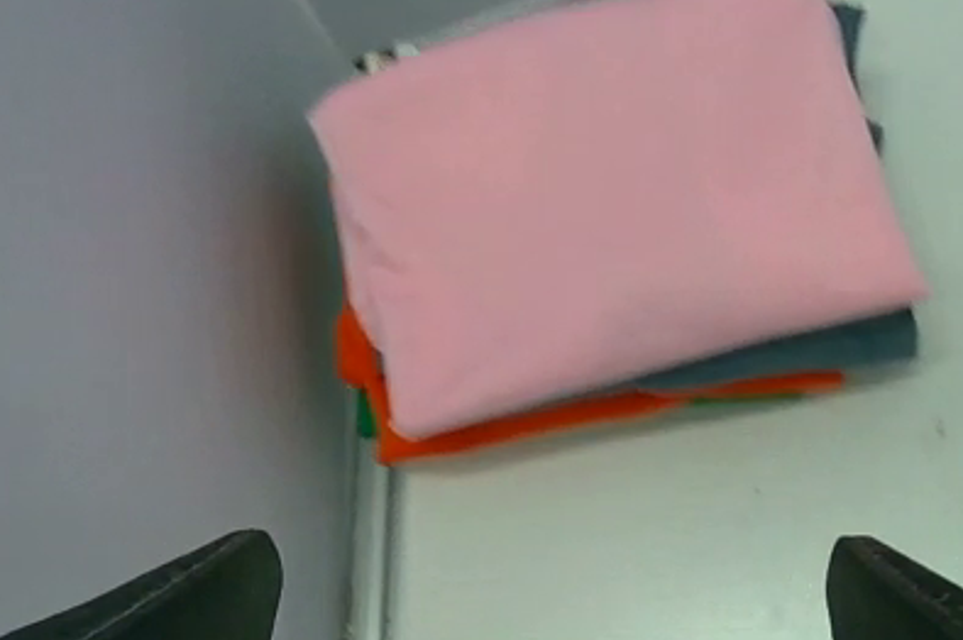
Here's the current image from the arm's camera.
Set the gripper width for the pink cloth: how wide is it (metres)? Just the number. 0.260
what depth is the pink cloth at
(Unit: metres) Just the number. 0.450
